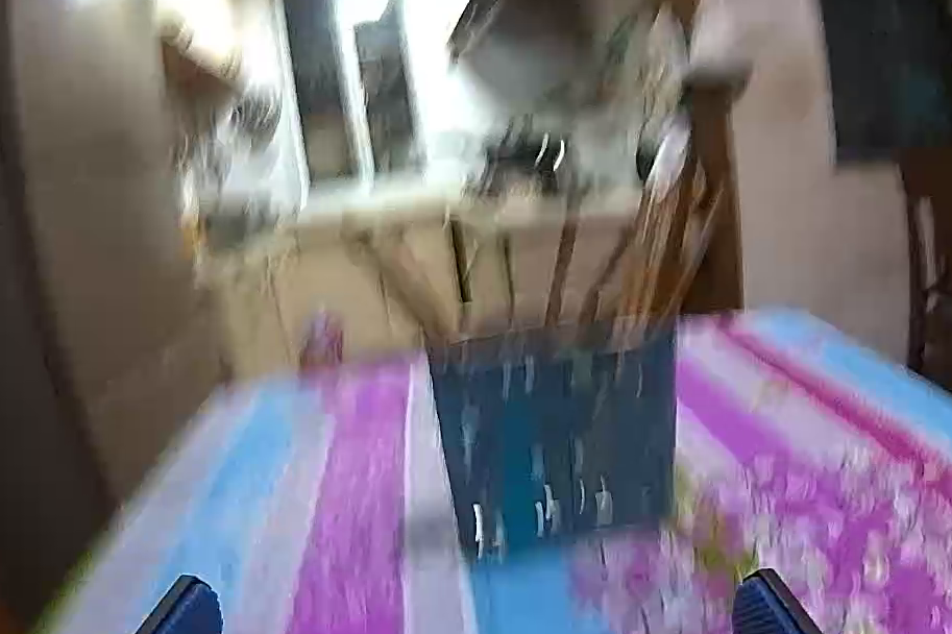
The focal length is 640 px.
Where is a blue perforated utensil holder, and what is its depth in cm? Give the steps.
Location: (559, 425)
Edge pixels: (445, 454), (675, 415)
Apparent size = sqrt((675 - 445)^2 + (454 - 415)^2) = 233 px
True size: about 14.5 cm
Distance from the camera = focal length * true size / apparent size = 640 * 14.5 / 233 = 39.8 cm
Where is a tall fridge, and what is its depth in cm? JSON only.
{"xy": [26, 34], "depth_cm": 64.2}
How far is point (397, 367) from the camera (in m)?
0.79
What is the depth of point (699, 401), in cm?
57.8
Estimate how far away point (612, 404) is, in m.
0.37
